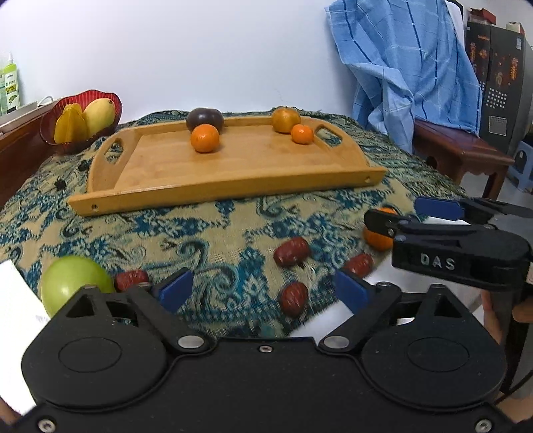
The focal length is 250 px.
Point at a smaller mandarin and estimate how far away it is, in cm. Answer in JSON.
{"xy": [302, 134], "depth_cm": 38.1}
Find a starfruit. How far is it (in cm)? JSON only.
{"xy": [70, 123], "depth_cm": 36.4}
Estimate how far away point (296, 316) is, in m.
0.169
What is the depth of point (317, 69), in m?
0.732
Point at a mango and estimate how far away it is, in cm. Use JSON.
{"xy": [99, 112], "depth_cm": 41.0}
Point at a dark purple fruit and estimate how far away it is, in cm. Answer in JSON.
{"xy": [204, 118], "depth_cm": 38.5}
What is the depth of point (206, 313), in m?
0.167
